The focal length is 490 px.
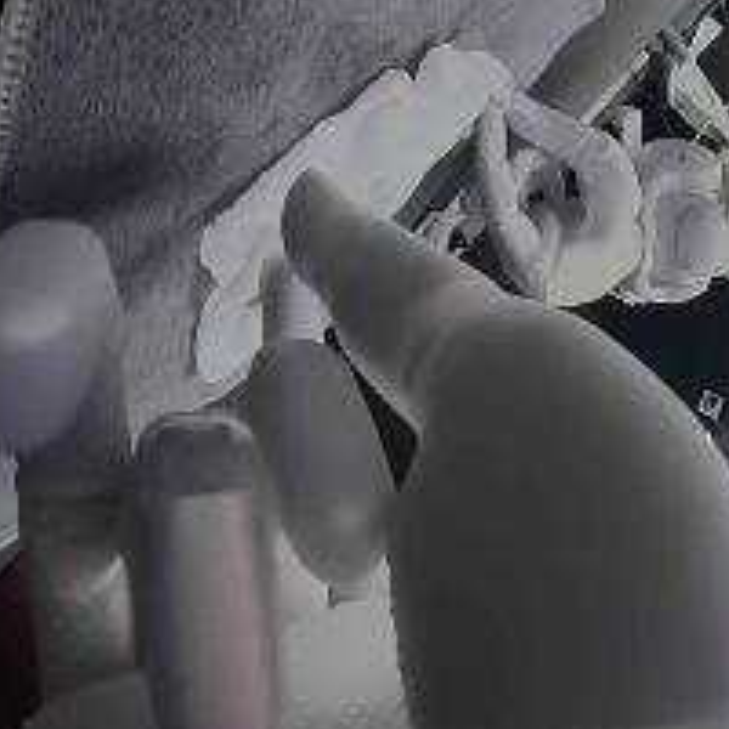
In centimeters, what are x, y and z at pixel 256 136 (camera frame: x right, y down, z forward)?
(-3.3, -5.5, 14.2)

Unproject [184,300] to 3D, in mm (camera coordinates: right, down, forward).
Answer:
(-69, -20, 183)

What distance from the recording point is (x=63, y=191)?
9.8 centimetres

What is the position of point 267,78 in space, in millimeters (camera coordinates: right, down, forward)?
(-27, -62, 125)

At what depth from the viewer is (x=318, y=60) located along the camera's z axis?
0.444ft

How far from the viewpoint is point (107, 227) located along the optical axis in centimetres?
11.9

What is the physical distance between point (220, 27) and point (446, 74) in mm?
111

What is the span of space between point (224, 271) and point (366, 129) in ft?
0.228

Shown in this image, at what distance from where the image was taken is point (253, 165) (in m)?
0.153

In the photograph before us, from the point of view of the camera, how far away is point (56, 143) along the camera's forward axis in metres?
0.087

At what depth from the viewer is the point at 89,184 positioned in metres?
0.103

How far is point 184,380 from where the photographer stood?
0.239 metres

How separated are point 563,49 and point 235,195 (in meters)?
0.267

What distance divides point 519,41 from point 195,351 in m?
0.209

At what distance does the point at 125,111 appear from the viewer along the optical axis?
0.317 feet

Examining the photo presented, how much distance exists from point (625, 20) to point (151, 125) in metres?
0.418

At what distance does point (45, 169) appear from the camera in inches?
3.52

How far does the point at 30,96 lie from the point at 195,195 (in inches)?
2.62
